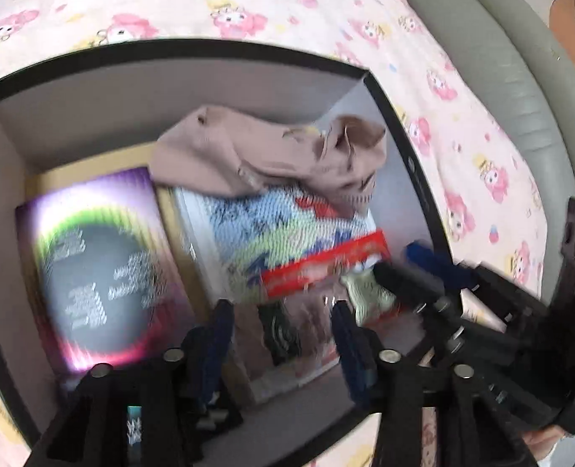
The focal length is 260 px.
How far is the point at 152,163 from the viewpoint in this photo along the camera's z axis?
0.465ft

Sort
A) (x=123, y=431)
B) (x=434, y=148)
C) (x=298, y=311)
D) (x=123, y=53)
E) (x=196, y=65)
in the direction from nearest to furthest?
(x=123, y=431)
(x=123, y=53)
(x=196, y=65)
(x=298, y=311)
(x=434, y=148)

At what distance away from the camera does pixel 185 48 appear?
10.9 cm

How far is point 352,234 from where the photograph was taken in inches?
8.17

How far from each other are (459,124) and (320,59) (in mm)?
393

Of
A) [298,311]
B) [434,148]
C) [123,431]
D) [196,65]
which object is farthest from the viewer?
[434,148]

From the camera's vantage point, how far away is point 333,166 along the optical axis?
17.7 cm

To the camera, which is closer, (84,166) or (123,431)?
(123,431)

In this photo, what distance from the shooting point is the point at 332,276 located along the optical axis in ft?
0.616

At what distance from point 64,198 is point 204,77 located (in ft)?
0.373

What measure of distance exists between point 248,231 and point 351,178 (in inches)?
3.15

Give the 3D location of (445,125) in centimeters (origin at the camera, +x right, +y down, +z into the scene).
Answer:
(28.2, -19.6, 37.2)

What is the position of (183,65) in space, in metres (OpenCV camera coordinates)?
(-0.059, -0.098, 0.118)

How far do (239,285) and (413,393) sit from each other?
0.120 m

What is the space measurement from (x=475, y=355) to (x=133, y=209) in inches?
7.81

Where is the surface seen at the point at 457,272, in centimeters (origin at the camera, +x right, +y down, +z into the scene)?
(12.0, 2.6, 15.3)

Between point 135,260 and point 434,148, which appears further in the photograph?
point 434,148

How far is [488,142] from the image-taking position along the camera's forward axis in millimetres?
409

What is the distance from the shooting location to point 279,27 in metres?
0.266

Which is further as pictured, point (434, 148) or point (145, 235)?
point (434, 148)

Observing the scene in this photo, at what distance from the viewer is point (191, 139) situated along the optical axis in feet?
0.474

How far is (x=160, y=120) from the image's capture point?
0.150 m

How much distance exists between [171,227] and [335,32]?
40.0cm
